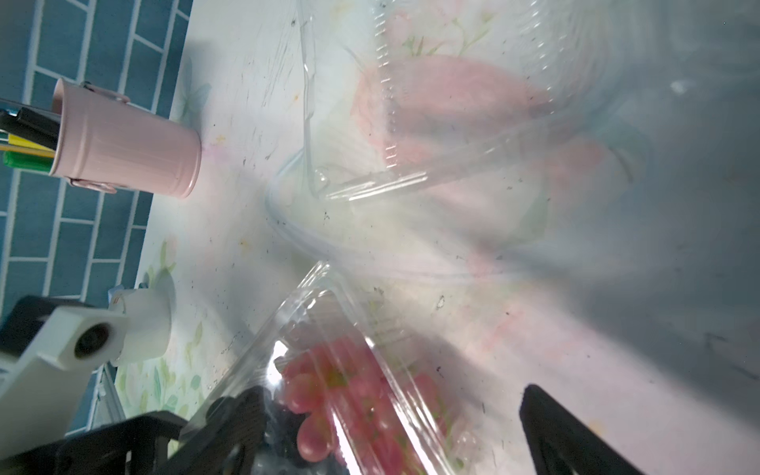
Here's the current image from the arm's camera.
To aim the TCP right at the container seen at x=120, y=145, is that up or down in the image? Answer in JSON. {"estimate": "up"}
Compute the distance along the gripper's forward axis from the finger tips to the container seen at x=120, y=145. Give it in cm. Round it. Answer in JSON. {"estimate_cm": 23}
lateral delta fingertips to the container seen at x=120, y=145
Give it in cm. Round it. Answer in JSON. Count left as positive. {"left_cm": 28}
